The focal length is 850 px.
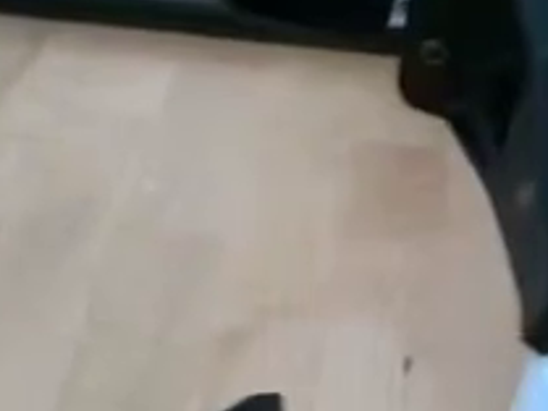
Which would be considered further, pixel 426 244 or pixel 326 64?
pixel 326 64

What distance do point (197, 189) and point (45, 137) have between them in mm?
75

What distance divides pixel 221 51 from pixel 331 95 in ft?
0.203

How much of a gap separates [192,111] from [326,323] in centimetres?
13.3

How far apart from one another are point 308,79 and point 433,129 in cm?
6.8

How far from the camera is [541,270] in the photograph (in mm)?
91

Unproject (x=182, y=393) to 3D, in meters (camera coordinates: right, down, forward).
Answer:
(-0.032, 0.070, 0.324)

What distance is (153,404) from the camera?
0.323m

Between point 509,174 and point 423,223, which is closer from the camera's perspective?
point 509,174

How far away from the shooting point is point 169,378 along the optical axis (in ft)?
1.081

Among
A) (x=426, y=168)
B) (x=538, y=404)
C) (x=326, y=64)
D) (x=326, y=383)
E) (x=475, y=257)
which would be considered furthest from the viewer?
(x=326, y=64)

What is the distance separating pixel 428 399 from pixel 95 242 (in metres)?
0.152

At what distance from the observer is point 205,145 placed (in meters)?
0.405

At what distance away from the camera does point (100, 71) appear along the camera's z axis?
0.440m

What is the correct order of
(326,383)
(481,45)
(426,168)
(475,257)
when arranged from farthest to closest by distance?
(426,168) > (475,257) > (326,383) > (481,45)

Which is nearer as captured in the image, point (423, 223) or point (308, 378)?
point (308, 378)

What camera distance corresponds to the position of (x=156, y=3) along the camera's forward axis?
1.477 ft

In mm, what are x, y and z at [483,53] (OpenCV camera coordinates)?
(32, -24, 130)

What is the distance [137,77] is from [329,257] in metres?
0.141

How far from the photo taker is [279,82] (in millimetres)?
430

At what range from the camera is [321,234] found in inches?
14.51

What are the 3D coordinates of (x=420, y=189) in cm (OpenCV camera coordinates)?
(6.6, -0.7, 38.1)

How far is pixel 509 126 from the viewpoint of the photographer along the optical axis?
10.8 cm
